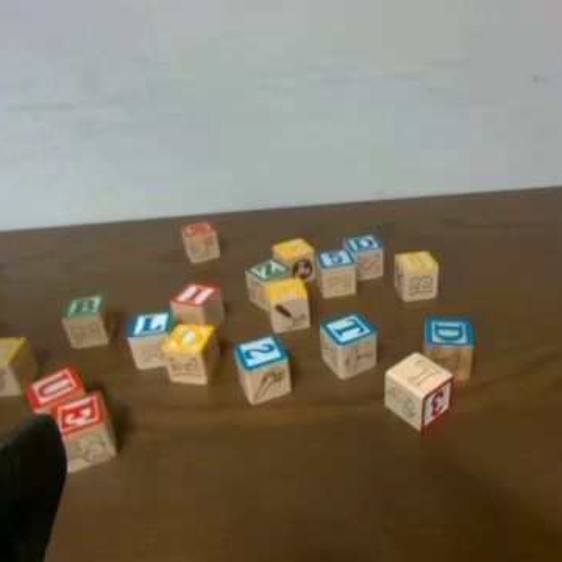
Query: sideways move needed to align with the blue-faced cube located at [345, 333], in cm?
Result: right by 1.9 cm
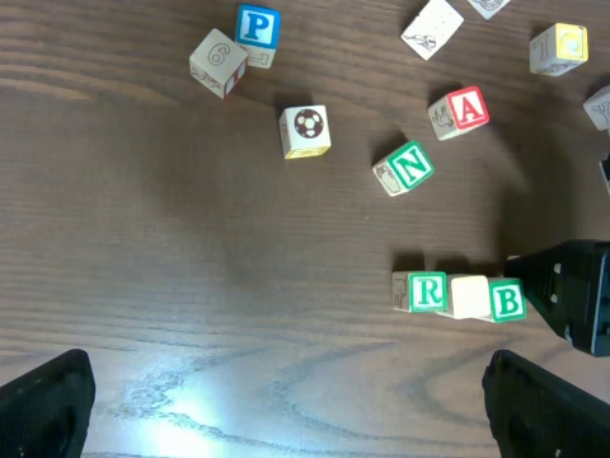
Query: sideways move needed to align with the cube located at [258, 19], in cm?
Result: left by 1.9 cm
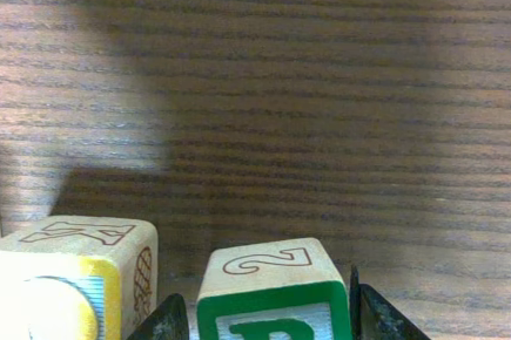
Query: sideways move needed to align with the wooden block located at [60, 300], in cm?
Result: left by 3.9 cm
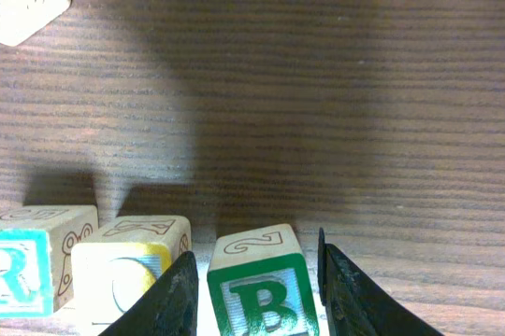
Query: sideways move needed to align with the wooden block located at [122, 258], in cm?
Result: left by 3.9 cm
